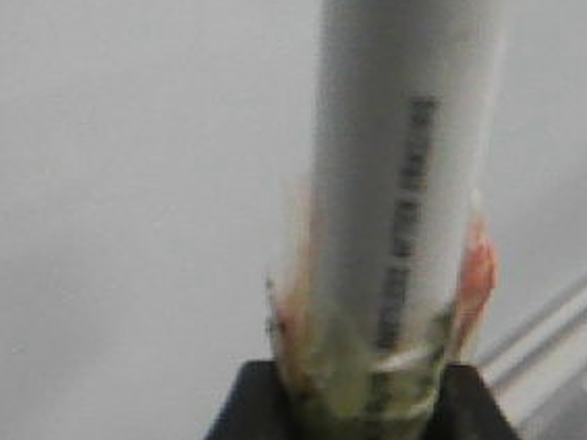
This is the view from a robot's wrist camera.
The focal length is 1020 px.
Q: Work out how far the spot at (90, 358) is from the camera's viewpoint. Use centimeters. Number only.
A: 19.1
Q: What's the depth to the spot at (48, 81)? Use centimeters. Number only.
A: 14.6
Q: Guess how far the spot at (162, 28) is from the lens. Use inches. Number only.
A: 6.1
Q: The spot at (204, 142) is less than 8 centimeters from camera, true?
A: no
